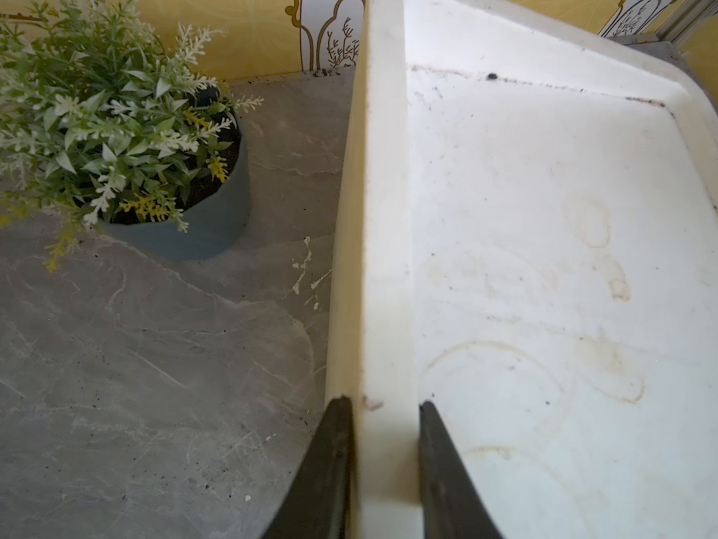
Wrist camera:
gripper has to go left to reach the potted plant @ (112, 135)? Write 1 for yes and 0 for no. 1
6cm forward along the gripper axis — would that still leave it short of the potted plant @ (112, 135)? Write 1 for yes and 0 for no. 1
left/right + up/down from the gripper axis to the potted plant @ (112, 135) left by 15.1cm / up by 4.2cm
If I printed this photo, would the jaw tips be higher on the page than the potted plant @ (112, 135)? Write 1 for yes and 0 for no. 0
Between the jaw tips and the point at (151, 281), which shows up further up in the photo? the point at (151, 281)
